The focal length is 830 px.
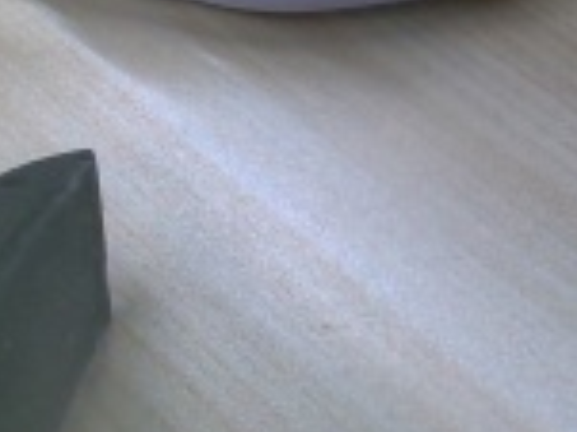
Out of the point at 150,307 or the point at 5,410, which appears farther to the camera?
the point at 150,307

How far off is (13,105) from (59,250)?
49mm

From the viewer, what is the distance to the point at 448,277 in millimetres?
105

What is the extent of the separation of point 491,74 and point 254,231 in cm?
4.1

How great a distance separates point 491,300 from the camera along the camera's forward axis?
103 mm

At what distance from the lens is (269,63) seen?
0.396 ft

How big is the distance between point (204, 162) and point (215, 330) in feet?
0.078

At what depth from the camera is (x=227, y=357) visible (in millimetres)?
103

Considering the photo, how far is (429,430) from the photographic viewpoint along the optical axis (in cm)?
9.8

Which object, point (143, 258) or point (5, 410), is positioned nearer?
point (5, 410)

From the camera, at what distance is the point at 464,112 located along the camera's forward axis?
0.376 feet

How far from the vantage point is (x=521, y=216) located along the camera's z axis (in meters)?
0.108

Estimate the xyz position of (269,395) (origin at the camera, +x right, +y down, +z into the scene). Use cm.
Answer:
(-0.2, 2.1, 10.1)

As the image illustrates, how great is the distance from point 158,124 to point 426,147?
0.123 feet

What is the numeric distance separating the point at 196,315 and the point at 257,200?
0.056 ft

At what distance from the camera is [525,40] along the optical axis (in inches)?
4.68

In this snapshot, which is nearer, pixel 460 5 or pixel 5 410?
pixel 5 410

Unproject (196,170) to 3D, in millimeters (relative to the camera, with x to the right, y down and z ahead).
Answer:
(-12, -6, 114)

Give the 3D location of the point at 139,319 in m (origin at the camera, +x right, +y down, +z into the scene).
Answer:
(-0.018, 0.013, 0.106)

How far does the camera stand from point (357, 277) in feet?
0.348
